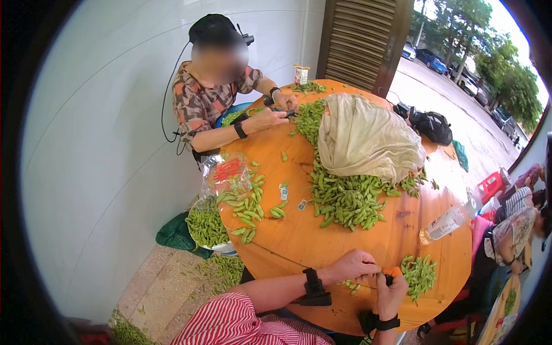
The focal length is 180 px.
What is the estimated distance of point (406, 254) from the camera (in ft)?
1.298

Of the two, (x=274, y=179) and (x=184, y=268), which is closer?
(x=274, y=179)

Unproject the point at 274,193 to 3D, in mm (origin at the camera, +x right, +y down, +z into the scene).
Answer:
(-43, 57, 493)

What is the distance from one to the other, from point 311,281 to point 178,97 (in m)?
0.734

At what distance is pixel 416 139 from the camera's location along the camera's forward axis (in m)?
0.527

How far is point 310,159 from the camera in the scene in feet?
1.876

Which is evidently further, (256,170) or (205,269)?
(205,269)

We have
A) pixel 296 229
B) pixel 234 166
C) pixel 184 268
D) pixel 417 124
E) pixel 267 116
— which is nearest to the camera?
pixel 296 229

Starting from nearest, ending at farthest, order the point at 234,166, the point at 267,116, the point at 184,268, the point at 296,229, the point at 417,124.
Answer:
the point at 296,229, the point at 234,166, the point at 267,116, the point at 417,124, the point at 184,268

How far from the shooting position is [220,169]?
0.481 meters

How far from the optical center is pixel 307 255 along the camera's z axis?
0.401 metres

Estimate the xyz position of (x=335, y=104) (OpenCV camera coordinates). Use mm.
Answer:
(158, -234, 566)

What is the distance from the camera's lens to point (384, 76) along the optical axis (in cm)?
151.1

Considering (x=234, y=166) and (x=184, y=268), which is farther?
(x=184, y=268)

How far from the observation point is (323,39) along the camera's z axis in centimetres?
166.7

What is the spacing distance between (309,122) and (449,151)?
2.758 feet

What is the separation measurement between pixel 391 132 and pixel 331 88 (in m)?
0.544

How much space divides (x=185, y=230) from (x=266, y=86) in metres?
0.951

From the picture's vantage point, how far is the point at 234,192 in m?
0.479

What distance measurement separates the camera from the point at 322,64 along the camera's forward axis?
6.342 feet

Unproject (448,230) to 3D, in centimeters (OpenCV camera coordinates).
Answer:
(42.9, 15.5, 31.2)

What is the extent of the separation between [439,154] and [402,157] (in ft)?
1.462

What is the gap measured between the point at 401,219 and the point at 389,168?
0.558ft
